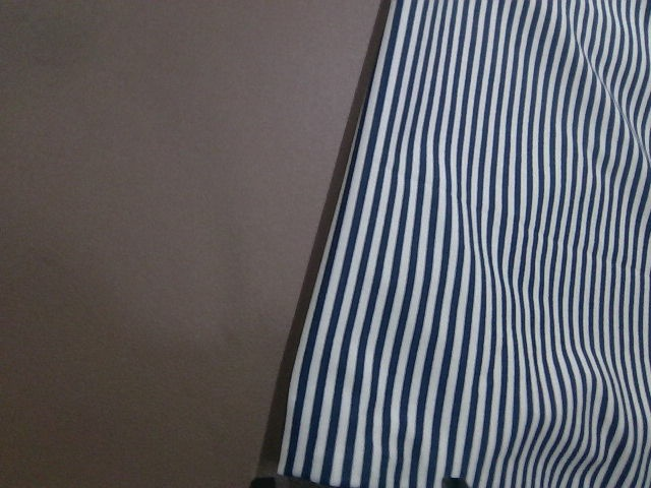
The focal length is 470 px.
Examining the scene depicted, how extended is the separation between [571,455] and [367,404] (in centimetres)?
10.0

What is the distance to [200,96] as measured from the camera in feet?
0.567

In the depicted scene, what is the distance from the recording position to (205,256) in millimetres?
165

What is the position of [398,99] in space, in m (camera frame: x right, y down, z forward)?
(0.031, -0.063, 0.203)

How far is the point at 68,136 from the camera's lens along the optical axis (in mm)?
155

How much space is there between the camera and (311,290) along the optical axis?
6.95 inches

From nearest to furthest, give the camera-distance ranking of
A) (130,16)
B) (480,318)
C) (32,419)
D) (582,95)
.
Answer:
(32,419)
(130,16)
(480,318)
(582,95)

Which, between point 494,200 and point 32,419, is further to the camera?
point 494,200

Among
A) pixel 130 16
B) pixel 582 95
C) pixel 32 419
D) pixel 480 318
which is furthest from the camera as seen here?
pixel 582 95

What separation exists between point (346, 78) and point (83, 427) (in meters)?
0.159

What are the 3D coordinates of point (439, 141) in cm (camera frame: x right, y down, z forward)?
(5.0, -4.7, 21.0)

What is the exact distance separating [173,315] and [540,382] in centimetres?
15.4

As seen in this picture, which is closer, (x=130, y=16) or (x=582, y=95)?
(x=130, y=16)

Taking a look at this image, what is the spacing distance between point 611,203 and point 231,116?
0.642ft

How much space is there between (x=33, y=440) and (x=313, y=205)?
118mm

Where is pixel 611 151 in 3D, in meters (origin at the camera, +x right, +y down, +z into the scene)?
(0.150, -0.050, 0.247)

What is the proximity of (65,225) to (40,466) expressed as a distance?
73mm

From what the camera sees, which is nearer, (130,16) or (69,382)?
(69,382)

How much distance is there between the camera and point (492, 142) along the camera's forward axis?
224 millimetres

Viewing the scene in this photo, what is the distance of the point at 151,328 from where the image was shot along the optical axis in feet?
0.509

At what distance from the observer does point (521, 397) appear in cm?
19.7

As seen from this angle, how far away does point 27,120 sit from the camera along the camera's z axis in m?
0.152

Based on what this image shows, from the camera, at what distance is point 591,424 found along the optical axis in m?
0.211
